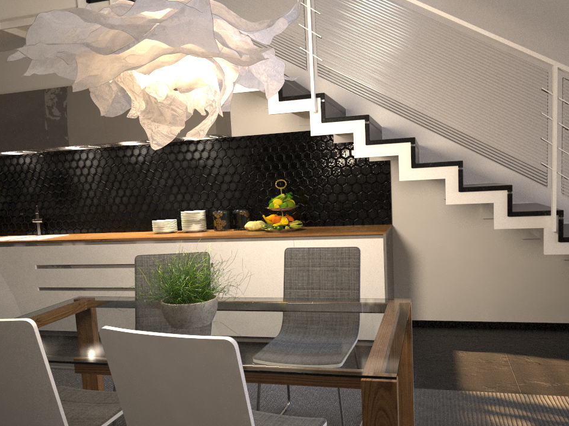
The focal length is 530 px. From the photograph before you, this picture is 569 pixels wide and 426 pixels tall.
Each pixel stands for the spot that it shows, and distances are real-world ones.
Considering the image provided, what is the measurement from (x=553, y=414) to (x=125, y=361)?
91.9 inches

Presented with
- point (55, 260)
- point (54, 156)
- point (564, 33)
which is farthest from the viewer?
point (54, 156)

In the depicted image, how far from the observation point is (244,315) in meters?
2.29

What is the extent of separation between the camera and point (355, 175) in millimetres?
4504

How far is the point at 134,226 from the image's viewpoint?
16.8ft

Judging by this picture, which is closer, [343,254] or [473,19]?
[343,254]

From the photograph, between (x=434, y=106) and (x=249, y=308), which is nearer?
(x=249, y=308)

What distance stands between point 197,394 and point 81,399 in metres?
1.01

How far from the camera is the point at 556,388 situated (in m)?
3.04

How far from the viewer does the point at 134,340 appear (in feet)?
4.44

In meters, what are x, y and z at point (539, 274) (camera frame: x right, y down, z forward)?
(2.02, 0.49, 4.18)

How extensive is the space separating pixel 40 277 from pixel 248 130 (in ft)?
7.48

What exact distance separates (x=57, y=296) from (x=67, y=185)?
3.87ft

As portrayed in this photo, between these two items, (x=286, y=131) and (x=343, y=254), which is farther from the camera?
(x=286, y=131)

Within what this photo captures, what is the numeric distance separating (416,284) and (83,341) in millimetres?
3082

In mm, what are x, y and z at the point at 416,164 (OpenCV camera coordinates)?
(867, -320, 3503)

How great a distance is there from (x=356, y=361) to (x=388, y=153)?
7.13 feet

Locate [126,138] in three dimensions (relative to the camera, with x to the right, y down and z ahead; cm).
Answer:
(-138, -65, 468)

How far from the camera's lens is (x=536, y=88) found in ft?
10.7

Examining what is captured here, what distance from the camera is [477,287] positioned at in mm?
4311

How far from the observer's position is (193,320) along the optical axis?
209cm

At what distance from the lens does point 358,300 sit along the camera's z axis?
8.06 feet

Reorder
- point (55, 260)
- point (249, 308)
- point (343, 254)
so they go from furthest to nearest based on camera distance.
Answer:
point (55, 260), point (343, 254), point (249, 308)
